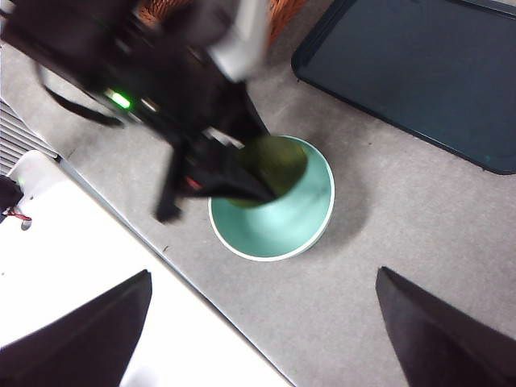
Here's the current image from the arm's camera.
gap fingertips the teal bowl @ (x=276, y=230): 9.8 inches
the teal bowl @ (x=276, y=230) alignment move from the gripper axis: 0.5 inches to the right, 3.9 inches down
